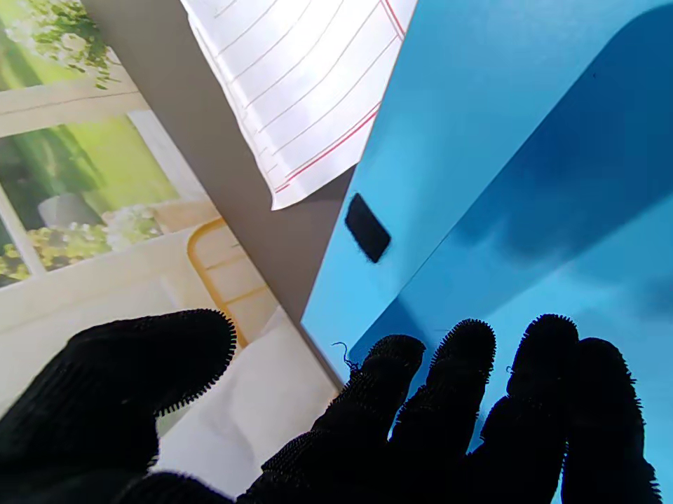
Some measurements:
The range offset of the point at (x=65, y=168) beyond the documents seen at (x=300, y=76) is 10.5 inches.
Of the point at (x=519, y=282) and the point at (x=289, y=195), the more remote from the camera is the point at (x=289, y=195).
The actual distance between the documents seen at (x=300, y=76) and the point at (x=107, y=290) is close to 13.7 inches.
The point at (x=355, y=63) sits 7.9 inches from the camera.
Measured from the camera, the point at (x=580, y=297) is 6.2 inches away.
